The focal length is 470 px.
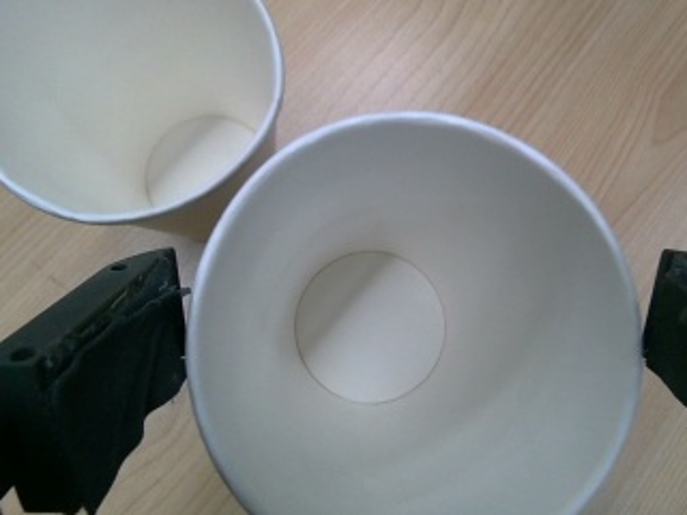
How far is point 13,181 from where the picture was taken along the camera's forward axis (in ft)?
0.360

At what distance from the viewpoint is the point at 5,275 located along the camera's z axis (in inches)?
7.67

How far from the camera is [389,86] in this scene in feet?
0.690

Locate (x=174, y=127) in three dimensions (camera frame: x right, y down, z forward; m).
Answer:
(-0.073, -0.056, 0.205)

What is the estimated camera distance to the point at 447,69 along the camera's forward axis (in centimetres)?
21.2

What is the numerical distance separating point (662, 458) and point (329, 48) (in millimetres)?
231

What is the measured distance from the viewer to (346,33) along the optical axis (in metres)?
0.213

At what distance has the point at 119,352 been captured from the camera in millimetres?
71

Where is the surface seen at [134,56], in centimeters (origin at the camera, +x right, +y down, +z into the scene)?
(-6.7, -6.5, 15.3)

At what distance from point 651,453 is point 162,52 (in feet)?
0.806

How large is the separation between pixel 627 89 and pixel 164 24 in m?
0.202

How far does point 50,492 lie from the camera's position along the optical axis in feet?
0.206

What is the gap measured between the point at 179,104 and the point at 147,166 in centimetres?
3.2

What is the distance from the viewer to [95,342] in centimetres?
6.6

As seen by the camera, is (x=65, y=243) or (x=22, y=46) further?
(x=65, y=243)

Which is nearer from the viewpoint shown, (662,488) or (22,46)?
(22,46)

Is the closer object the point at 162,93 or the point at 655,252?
the point at 162,93

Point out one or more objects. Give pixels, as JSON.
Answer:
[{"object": "cup", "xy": [415, 322]}]
